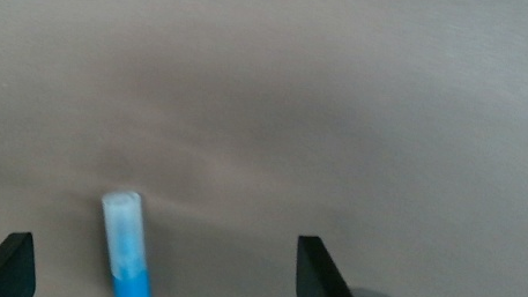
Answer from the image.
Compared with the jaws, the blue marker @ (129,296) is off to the left.
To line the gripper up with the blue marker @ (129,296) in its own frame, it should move 0.02 m left and 0.04 m down.
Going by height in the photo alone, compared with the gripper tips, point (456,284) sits lower.
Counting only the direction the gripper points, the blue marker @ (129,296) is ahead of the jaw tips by 0.03 m.
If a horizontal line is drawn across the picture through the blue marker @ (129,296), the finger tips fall above it.
